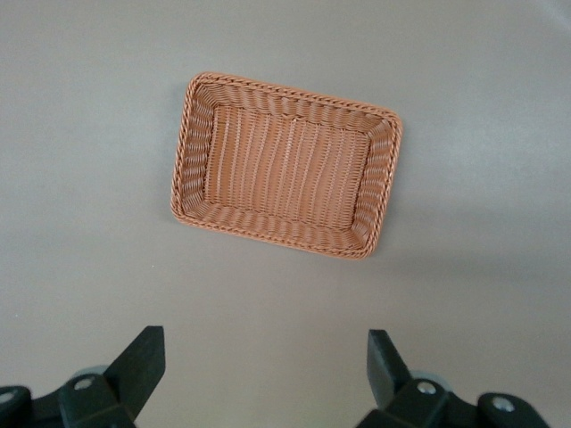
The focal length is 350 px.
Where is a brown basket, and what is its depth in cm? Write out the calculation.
Location: (282, 165)
Edge pixels: (178, 143), (389, 188)
Size in the image = √((389 − 178)² + (188 − 143)²) = 216 px
Physical size ≈ 34.4 cm
Distance = focal length × physical size / size in the image = 350 × 34.4 / 216 = 55.7 cm
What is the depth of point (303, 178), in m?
0.609
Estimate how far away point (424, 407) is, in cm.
9.7
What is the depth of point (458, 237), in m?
0.615
